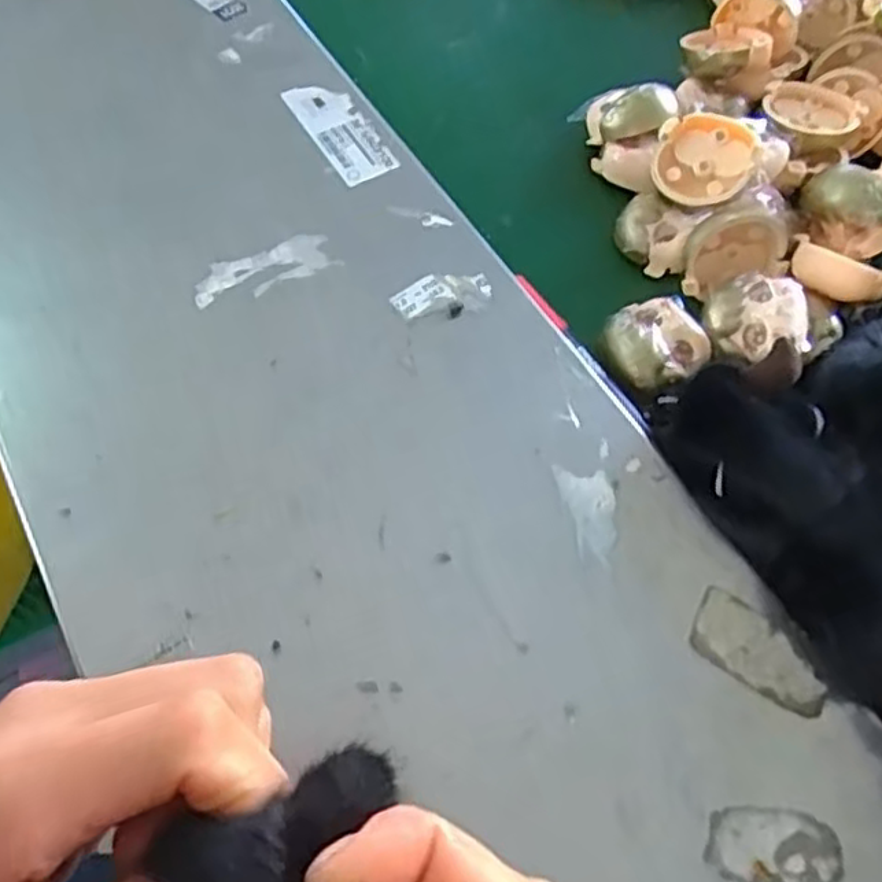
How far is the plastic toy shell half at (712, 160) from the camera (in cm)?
41.6
